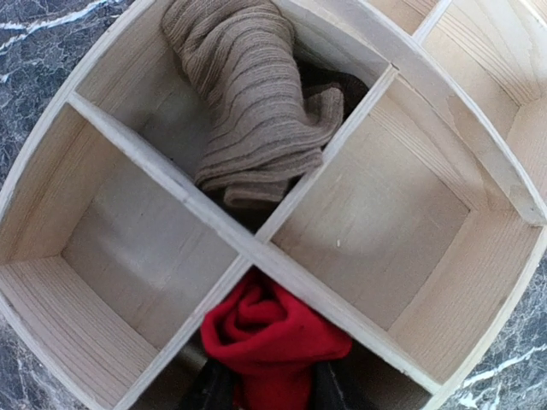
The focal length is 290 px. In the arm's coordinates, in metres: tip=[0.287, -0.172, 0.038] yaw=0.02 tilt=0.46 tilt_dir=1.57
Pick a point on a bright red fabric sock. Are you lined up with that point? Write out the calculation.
Bright red fabric sock: at (261, 332)
Going straight down, the gripper lands at: (272, 358)
Offset right in the picture ≈ -0.004 m
Offset up in the picture ≈ 0.021 m
Picture right, in the arm's axes = (cos(yaw), sin(yaw)) = (cos(0.02), sin(0.02)) = (1.000, 0.020)
Picture up, in the arm's axes = (-sin(yaw), cos(yaw)) = (-0.020, 1.000)
Move = offset right × picture right + offset up × picture up = -0.004 × (1.000, 0.020) + 0.021 × (-0.020, 1.000) = (-0.004, 0.021) m
Target = tip + move = (0.287, -0.172) + (-0.004, 0.021) = (0.283, -0.151) m
Distance to move = √((-0.004)² + 0.021²) = 0.021 m
Lined up (within 0.02 m)? 0.021 ≥ 0.02, so no
